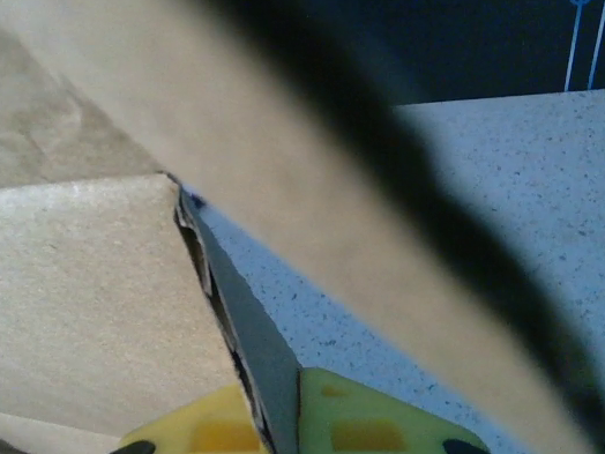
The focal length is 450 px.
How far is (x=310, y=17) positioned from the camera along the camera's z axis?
16.89 inches

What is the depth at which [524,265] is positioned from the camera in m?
0.293

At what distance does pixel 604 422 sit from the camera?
0.717ft

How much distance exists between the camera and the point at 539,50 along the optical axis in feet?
1.316

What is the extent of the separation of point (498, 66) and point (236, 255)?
0.296 metres

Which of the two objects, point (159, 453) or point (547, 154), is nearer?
point (159, 453)

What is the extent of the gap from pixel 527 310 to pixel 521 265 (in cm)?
3.5

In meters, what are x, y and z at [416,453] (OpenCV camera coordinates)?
(0.015, 0.030, 0.061)

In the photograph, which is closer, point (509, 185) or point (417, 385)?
point (417, 385)

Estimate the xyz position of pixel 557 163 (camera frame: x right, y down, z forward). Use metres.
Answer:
(0.198, -0.049, 0.354)

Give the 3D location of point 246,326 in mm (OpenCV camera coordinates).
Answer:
(-8, 15, 68)

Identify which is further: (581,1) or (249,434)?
(581,1)

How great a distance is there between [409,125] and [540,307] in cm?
22.7

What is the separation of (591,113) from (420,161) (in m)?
0.150

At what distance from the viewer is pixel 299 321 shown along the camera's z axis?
30.1 centimetres

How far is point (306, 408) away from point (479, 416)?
197 mm

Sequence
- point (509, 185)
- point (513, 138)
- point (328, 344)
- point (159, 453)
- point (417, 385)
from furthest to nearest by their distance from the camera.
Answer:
point (513, 138) → point (509, 185) → point (328, 344) → point (417, 385) → point (159, 453)

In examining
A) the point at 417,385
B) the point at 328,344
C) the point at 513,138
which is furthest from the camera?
the point at 513,138

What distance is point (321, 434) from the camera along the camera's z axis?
0.065 m

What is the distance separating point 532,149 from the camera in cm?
37.2

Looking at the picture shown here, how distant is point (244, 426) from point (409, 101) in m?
0.441

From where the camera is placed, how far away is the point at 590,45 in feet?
1.279

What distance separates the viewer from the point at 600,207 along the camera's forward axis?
31.3cm
